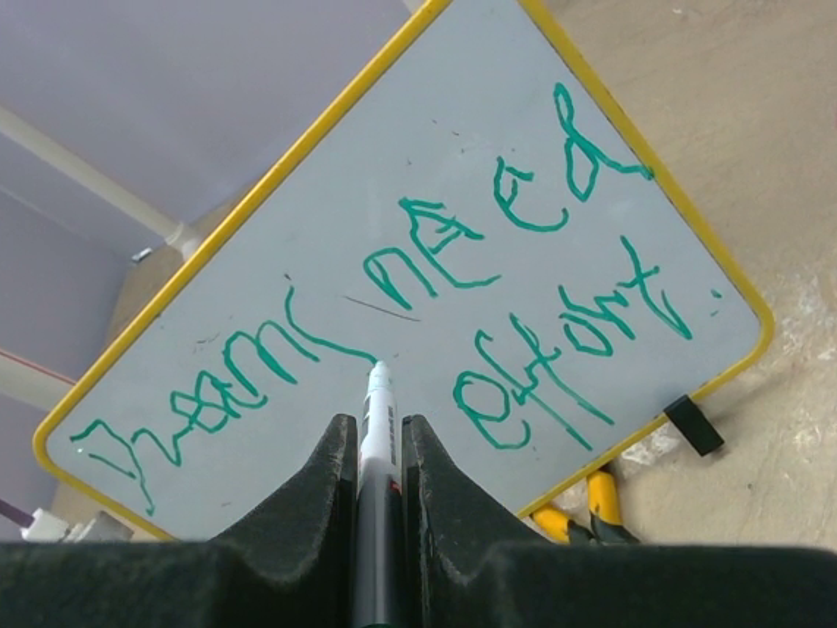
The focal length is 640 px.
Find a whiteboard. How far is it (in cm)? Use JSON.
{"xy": [469, 241], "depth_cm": 25.4}
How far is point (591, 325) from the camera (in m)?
0.275
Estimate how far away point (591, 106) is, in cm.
22.8
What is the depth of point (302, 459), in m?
0.310
